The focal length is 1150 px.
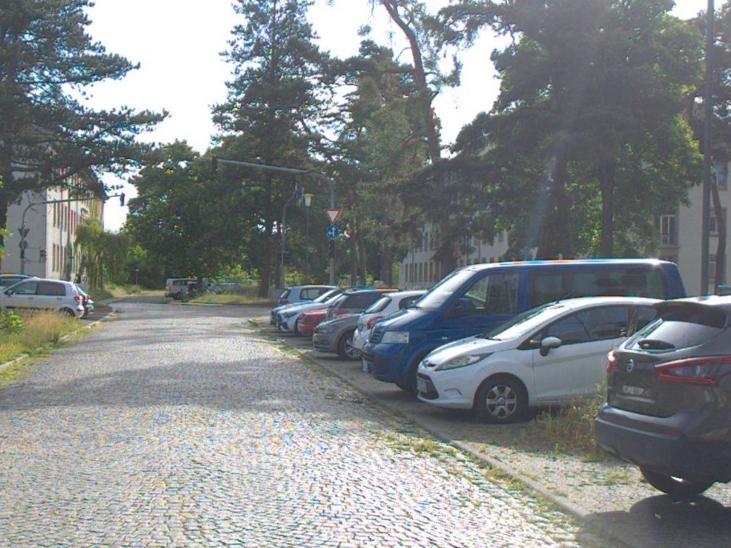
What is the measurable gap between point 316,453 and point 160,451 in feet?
4.76

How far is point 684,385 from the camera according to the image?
26.6 ft

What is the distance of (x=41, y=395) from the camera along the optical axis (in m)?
15.7

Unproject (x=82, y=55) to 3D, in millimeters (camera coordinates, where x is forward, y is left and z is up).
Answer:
(58838, 14736, 10924)

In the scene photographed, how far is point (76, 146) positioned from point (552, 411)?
1961 inches

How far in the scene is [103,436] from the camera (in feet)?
37.1

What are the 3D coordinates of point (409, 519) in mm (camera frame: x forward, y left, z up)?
(7643, -287, -1553)

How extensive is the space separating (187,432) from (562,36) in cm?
3312

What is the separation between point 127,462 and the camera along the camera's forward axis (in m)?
9.70

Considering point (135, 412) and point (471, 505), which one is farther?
point (135, 412)

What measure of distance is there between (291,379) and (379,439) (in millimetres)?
7046

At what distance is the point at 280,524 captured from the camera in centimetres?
735

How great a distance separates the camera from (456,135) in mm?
42769

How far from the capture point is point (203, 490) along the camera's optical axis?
8433mm

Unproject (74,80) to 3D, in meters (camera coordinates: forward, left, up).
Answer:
(58.82, 15.13, 9.63)

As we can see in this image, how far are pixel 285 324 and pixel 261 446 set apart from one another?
78.8ft

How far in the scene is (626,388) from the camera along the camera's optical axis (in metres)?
8.88

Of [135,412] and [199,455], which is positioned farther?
[135,412]

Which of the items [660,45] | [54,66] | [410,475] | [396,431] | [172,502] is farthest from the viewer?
[54,66]

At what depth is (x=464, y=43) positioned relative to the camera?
4134 centimetres

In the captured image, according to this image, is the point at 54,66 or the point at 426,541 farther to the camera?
the point at 54,66

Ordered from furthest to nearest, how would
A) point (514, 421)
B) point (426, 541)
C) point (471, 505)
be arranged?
point (514, 421), point (471, 505), point (426, 541)

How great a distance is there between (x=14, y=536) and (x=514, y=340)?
8.73 m
